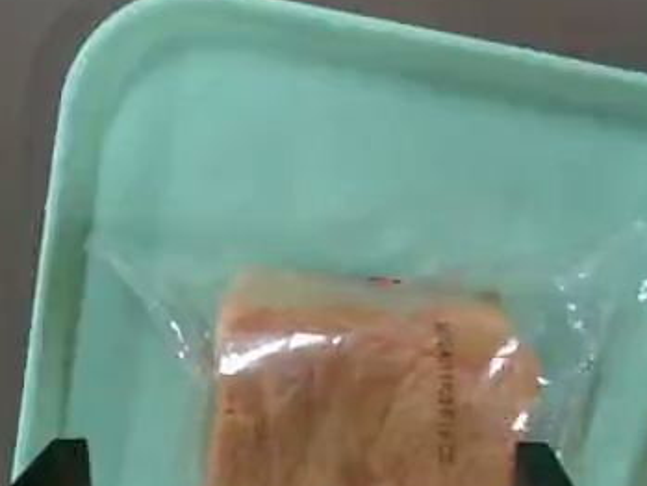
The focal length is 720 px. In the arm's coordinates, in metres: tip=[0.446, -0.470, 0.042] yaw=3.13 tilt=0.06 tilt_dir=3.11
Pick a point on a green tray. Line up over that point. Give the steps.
Green tray: at (243, 125)
Where the gripper would land: (306, 453)
Gap right in the picture: about -0.015 m
Gap up in the picture: about 0.071 m
Picture right, in the arm's axes = (cos(yaw), sin(yaw)) = (cos(3.13), sin(3.13)) = (-1.000, 0.012)
Picture up, in the arm's axes = (-sin(yaw), cos(yaw)) = (-0.012, -1.000)
Move = gap right * picture right + gap up * picture up = -0.015 * (-1.000, 0.012) + 0.071 * (-0.012, -1.000) = (0.014, -0.071) m
Goal = tip + move = (0.446, -0.470) + (0.014, -0.071) = (0.460, -0.541) m
Distance to move = sqrt(0.014^2 + (-0.071)^2) = 0.072 m
Lined up before the move (within 0.02 m)? 0.072 >= 0.02, so no
